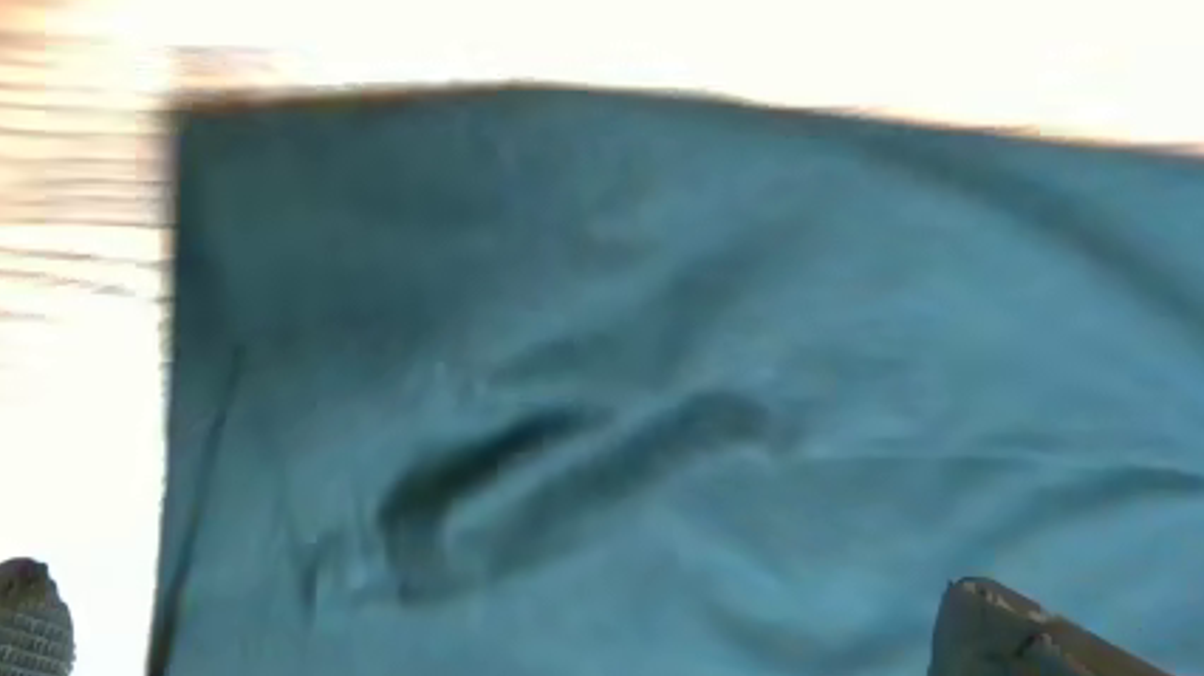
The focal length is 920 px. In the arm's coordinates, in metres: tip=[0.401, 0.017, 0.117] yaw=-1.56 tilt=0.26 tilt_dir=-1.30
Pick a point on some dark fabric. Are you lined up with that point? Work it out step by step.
Dark fabric: pixel (662, 371)
Where the gripper would land: (359, 227)
Offset right in the image ≈ 0.077 m
Offset up in the image ≈ -0.047 m
Image right, in the arm's axes = (cos(yaw), sin(yaw)) = (cos(-1.56), sin(-1.56)) = (0.011, -1.000)
Image up, in the arm's axes = (-sin(yaw), cos(yaw)) = (1.000, 0.011)
Move = offset right * image right + offset up * image up = 0.077 * (0.011, -1.000) + (-0.047) * (1.000, 0.011) = (-0.046, -0.078) m
New position = tip + move = (0.401, 0.017) + (-0.046, -0.078) = (0.355, -0.061) m
Length of the move = sqrt((-0.046)^2 + (-0.078)^2) = 0.091 m
Lined up (within 0.02 m)? 0.091 >= 0.02, so no
